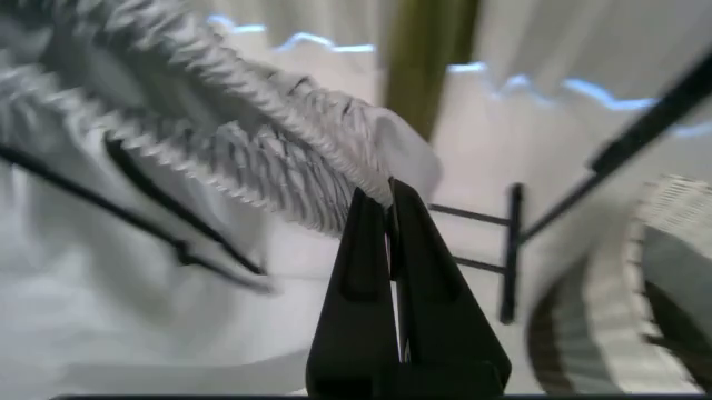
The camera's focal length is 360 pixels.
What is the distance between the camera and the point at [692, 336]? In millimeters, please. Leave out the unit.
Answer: 765
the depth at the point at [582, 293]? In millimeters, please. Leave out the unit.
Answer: 672
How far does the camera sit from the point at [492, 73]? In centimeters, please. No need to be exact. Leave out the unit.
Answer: 124
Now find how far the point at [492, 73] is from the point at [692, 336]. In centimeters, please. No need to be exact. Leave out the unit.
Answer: 92
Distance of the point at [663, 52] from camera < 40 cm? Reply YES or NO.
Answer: NO.
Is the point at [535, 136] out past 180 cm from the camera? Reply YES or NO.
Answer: NO.
